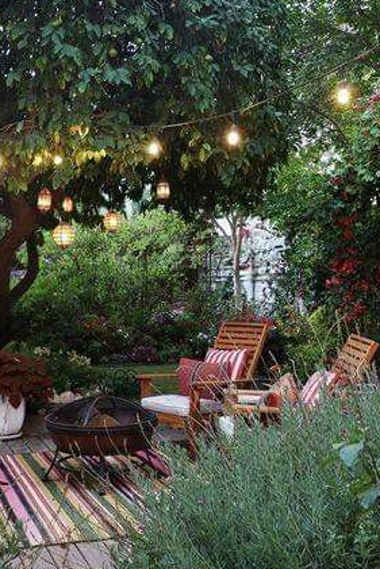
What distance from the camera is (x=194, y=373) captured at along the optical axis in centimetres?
700

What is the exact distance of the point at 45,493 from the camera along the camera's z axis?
5.32 m

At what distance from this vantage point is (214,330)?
1208cm

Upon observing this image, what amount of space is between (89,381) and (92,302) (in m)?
3.98

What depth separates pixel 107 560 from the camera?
3.93m

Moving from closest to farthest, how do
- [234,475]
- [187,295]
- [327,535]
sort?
[327,535] < [234,475] < [187,295]

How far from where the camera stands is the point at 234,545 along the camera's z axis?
7.30ft

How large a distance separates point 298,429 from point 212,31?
13.6 ft

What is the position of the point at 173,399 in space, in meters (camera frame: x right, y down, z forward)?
(-0.15, 1.05, 7.04)

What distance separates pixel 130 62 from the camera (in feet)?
18.9

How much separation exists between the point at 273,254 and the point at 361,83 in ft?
10.3

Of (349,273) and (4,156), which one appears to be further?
(349,273)

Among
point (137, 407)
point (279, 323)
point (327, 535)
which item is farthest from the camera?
point (279, 323)

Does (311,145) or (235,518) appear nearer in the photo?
(235,518)

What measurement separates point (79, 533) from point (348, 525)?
87.4 inches

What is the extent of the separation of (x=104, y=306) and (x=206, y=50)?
7.22 metres

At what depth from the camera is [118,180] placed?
9000 mm

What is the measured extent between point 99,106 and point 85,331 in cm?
561

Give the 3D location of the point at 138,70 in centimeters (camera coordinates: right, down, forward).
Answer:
(-41, -172, 595)

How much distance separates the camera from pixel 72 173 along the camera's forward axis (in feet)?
20.3

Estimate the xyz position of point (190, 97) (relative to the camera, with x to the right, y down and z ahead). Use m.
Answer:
(0.00, -1.59, 6.31)

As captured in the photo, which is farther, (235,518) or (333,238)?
(333,238)

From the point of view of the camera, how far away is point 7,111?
21.8 ft
